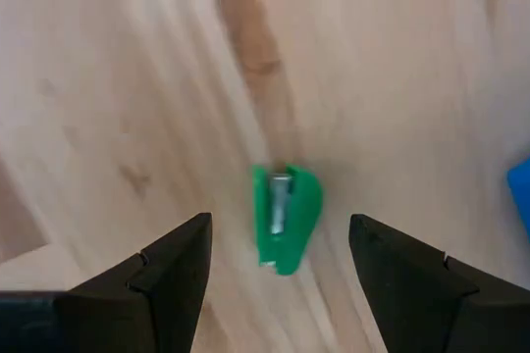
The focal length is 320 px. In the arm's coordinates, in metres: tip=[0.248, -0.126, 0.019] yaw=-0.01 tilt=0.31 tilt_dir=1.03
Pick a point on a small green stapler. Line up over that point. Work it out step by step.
Small green stapler: pixel (286, 218)
Spot straight below the gripper: (281, 232)
Offset right in the image ≈ 0.002 m
Offset up in the image ≈ 0.005 m
Image right, in the arm's axes = (cos(yaw), sin(yaw)) = (cos(-0.01), sin(-0.01)) = (1.000, -0.010)
Image up, in the arm's axes = (-sin(yaw), cos(yaw)) = (0.010, 1.000)
Move = offset right × image right + offset up × image up = 0.002 × (1.000, -0.010) + 0.005 × (0.010, 1.000) = (0.002, 0.005) m
New position = tip + move = (0.248, -0.126) + (0.002, 0.005) = (0.250, -0.121) m
Distance to move = √(0.002² + 0.005²) = 0.005 m
Lined up already (within 0.02 m)? 0.005 < 0.02, so yes
